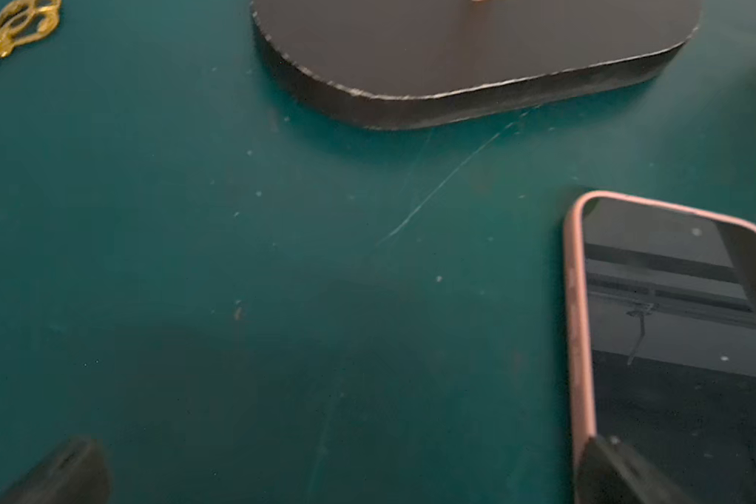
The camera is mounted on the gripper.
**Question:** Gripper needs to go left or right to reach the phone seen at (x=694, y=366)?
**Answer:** right

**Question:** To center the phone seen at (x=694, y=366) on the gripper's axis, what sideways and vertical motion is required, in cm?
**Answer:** 10.6 to the right, then 2.5 down

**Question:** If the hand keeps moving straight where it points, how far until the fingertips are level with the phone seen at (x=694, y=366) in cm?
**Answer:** 4.9

